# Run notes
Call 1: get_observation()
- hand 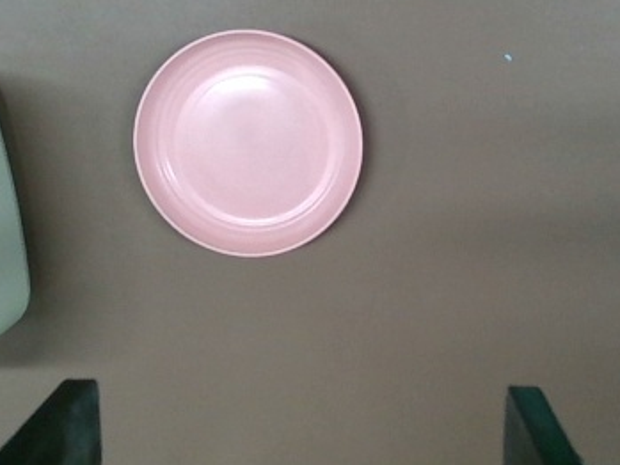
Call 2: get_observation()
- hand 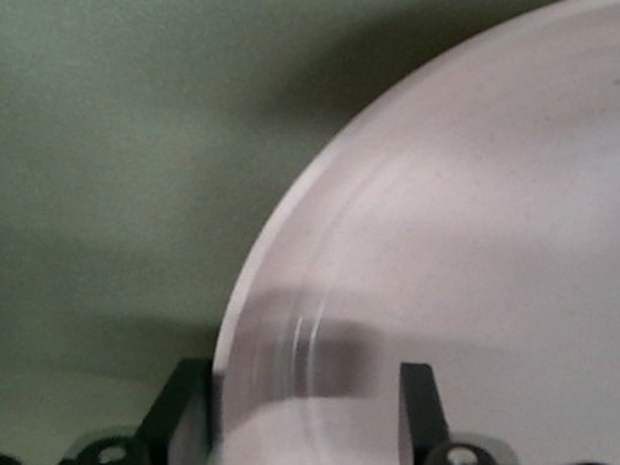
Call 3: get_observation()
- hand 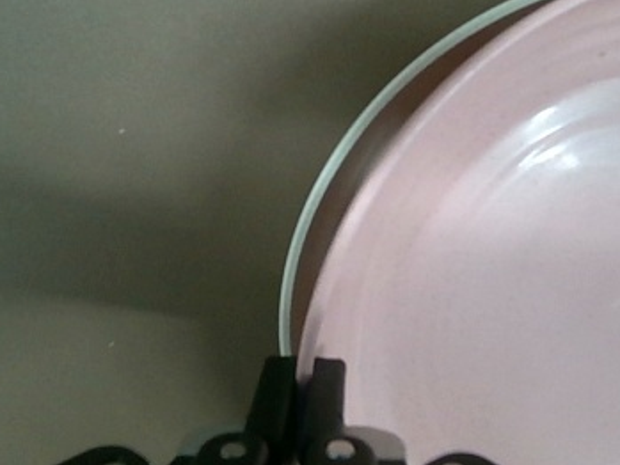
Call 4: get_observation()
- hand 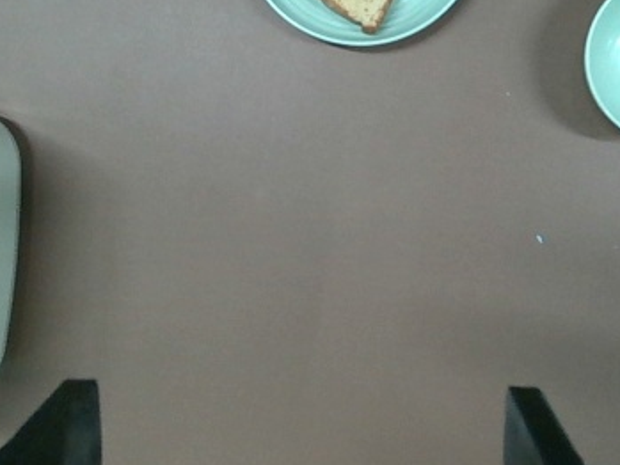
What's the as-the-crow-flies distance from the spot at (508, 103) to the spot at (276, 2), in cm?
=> 21.2cm
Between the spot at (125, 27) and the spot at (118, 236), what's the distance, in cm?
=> 18.5cm
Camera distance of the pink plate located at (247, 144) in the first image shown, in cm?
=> 61.5cm
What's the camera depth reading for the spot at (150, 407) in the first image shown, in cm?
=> 69.5cm
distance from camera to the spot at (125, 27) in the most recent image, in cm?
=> 59.5cm
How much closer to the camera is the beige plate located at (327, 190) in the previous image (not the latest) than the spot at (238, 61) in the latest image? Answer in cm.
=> 38.9cm
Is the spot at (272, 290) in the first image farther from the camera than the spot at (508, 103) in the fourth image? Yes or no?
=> Yes
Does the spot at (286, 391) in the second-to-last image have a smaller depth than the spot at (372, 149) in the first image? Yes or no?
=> Yes
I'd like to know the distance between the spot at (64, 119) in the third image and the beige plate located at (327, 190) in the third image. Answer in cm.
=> 7.4cm
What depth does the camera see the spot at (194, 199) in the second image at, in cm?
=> 16.5cm
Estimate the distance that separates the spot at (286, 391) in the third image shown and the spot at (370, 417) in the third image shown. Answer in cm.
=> 4.8cm
